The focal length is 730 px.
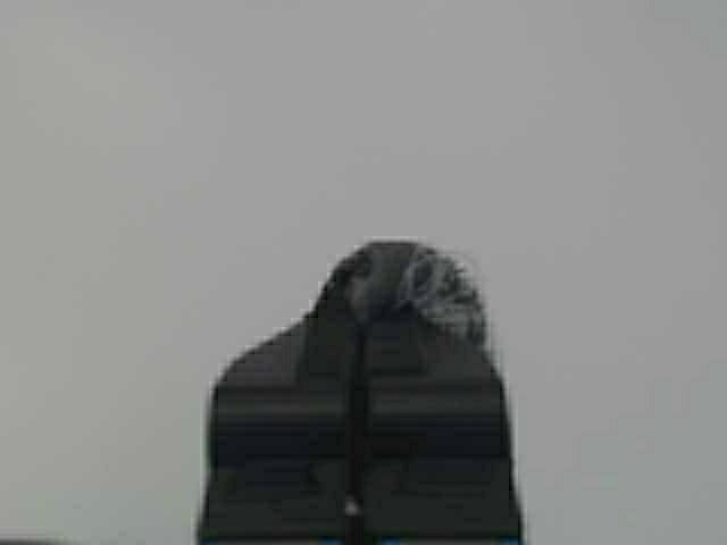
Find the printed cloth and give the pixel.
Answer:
(448,298)

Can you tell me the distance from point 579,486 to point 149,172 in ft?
1.656

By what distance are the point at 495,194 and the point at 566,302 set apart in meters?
0.113

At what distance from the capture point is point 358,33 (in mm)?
671

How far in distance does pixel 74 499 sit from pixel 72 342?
0.152 meters

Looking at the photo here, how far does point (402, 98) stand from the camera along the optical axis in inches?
26.27

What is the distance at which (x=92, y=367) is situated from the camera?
0.728 meters

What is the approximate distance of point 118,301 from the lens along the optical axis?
2.401 feet

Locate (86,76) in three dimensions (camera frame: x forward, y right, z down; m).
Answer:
(0.764, -0.320, -0.186)

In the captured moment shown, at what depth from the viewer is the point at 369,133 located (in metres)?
0.682

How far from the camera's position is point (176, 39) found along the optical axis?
0.734 metres

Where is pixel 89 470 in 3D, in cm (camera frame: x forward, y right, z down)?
(70.9, -29.5, 20.9)

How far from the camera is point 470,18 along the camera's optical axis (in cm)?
63.3

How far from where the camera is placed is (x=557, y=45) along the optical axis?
0.630 metres

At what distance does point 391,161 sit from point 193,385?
28.4cm
